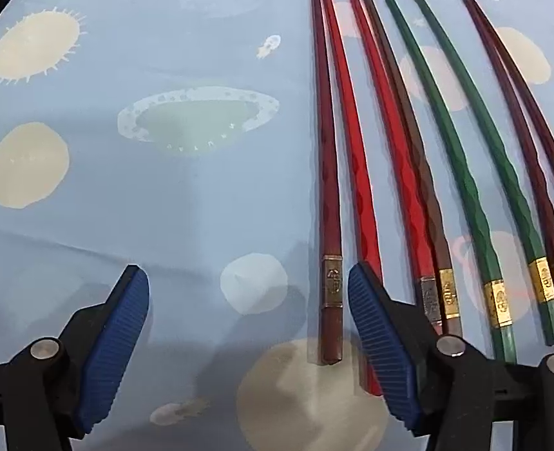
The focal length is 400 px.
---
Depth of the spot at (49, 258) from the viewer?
14.4 cm.
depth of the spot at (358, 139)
17.4 cm.
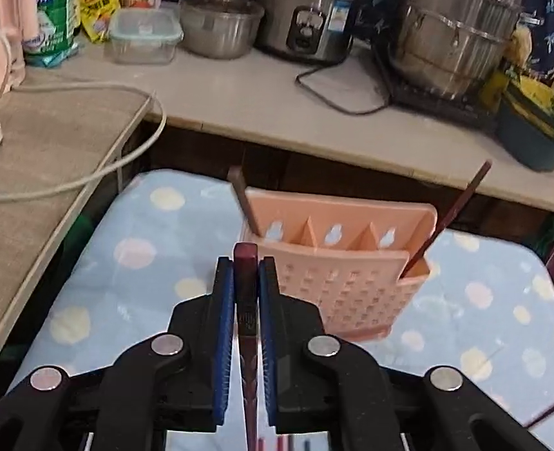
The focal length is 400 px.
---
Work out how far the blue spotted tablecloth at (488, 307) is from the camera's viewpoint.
49.2 cm.
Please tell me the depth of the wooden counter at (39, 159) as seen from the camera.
42.2 cm.
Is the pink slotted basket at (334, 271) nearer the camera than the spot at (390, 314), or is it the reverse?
The pink slotted basket at (334, 271).
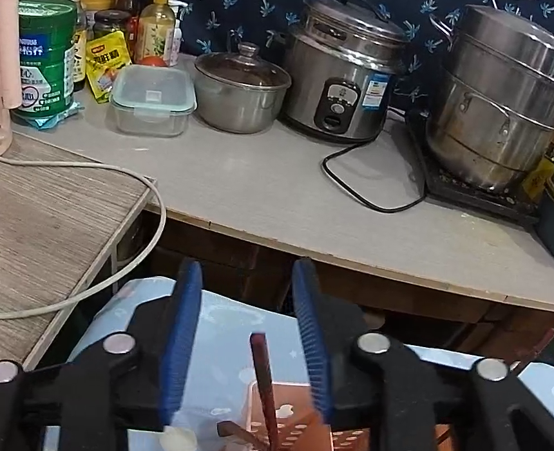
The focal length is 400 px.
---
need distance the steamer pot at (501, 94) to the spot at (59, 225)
71.2 cm.
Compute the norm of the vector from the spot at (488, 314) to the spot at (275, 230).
56.4 cm.
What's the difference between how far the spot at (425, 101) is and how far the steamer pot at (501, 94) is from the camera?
40.9 cm.
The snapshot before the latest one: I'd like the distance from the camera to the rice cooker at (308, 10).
74.9 cm.
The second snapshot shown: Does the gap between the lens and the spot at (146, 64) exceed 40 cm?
Yes.
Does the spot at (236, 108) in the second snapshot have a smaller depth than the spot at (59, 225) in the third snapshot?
No.
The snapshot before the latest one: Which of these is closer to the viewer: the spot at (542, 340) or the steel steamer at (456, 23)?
The spot at (542, 340).
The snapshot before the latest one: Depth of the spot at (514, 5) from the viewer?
62.7 cm.
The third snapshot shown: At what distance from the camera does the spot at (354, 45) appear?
66.8 cm.
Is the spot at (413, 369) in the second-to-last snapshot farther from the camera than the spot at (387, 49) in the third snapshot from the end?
Yes.
